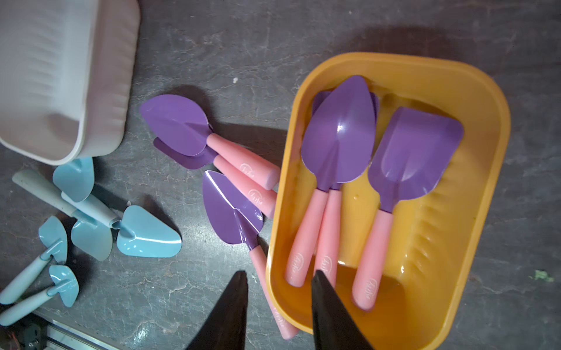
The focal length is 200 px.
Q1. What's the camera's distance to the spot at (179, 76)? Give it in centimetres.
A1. 27.0 cm.

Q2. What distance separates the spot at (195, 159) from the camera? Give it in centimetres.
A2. 27.0 cm.

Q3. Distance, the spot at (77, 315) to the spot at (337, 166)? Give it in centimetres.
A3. 50.8 cm.

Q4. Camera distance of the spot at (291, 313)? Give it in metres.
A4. 0.198 m.

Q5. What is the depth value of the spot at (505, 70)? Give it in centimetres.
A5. 19.5 cm.

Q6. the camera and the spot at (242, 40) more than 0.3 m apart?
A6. No.

